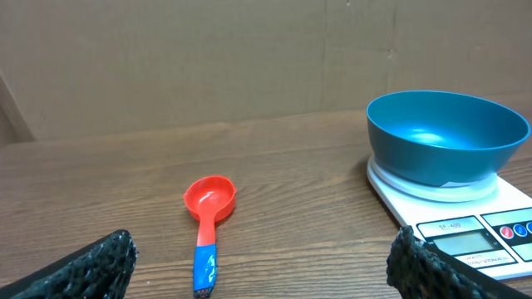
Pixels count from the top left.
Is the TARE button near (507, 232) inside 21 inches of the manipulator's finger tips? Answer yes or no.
yes
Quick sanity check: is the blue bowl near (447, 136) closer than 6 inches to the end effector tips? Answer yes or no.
no
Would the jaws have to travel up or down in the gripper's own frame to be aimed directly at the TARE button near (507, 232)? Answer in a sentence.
For pointing at the TARE button near (507, 232), the required vertical shift in gripper coordinates is down.
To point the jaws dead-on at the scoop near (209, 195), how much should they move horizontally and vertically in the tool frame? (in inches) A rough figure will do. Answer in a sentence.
In gripper coordinates, pointing the fingers straight at the scoop near (209, 195) calls for a shift of 3 inches to the left and 6 inches down.
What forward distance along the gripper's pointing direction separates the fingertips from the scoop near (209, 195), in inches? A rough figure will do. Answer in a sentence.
In the pointing direction, the distance still to close between the jaws and the scoop near (209, 195) is 9 inches.
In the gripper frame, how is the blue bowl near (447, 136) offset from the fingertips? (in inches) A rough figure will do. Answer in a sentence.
The TCP reaches the blue bowl near (447, 136) after a tool-frame translation of 10 inches to the right, 3 inches down and 11 inches forward.
